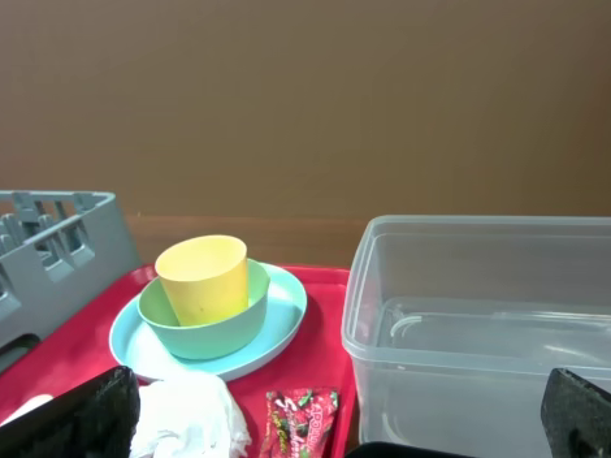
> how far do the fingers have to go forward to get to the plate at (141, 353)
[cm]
22.6 cm
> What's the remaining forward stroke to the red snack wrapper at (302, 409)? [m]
0.154 m
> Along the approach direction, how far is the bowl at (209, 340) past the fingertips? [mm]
201 mm
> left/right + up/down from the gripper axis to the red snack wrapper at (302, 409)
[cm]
Left 2.9 cm and down 17.4 cm
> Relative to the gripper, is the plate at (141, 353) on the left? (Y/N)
Y
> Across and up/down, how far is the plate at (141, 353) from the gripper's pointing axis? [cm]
Left 18.2 cm and down 18.5 cm
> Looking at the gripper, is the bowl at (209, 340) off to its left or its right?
Left
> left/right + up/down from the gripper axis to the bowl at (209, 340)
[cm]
Left 10.7 cm and down 15.0 cm
